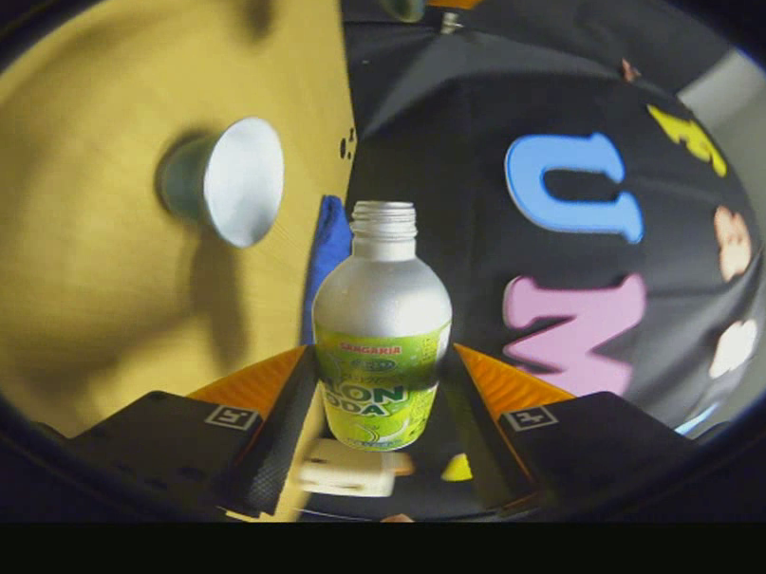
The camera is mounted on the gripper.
Ignore everything else; how wide is the uncapped bottle? I need it in cm. Round it. Use a full sentence. To fit around the uncapped bottle, the fingers should spread 6 cm.
Please report the distance between the lens and the uncapped bottle. I need it in cm. Round it. Use a full sentence. The uncapped bottle appears at a camera distance of 11 cm.
